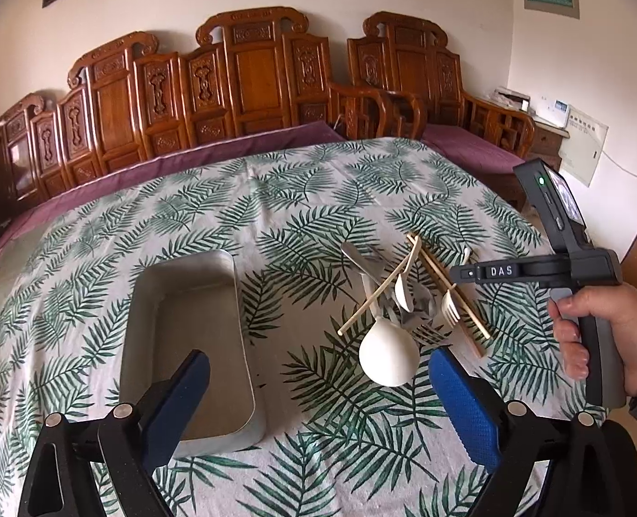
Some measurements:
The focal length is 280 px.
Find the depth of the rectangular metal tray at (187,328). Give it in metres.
0.291
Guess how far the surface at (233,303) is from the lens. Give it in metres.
0.317
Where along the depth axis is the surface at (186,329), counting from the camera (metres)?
0.289
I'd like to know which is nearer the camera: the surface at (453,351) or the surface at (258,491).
surface at (258,491)
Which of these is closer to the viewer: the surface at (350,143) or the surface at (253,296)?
surface at (253,296)
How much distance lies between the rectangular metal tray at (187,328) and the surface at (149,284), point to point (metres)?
0.072
